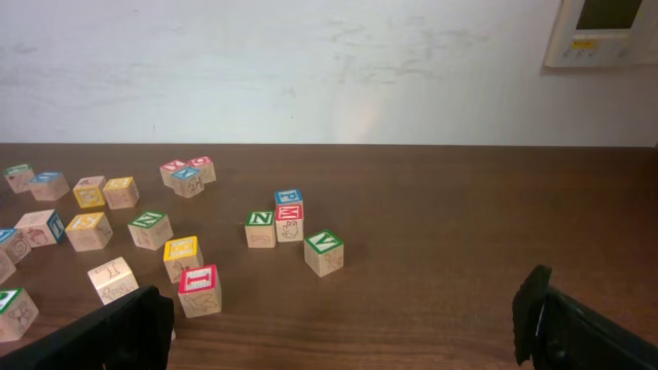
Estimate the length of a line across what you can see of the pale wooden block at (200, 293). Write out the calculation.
Real span: about 4.2 cm
Edges: (194, 268), (205, 314)
Span in the image = sqrt((205 - 194)^2 + (314 - 268)^2) = 47 px
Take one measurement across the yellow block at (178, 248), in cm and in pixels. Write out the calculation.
Real span: about 3.0 cm
Edges: (165, 251), (196, 245)
Span in the image = sqrt((196 - 165)^2 + (251 - 245)^2) = 32 px
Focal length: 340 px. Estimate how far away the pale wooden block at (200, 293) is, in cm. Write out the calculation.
Distance from the camera = focal length * real span / span in the image = 340 * 4.2 / 47 = 30.4 cm
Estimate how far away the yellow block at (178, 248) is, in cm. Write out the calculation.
Distance from the camera = focal length * real span / span in the image = 340 * 3.0 / 32 = 31.9 cm
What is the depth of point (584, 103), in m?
0.591
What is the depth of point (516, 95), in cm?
58.6
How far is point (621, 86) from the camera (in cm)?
57.6
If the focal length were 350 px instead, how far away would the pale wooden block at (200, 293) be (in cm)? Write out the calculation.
Distance from the camera = focal length * real span / span in the image = 350 * 4.2 / 47 = 31.3 cm
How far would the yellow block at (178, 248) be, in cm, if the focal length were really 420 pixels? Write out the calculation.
Distance from the camera = focal length * real span / span in the image = 420 * 3.0 / 32 = 39.4 cm
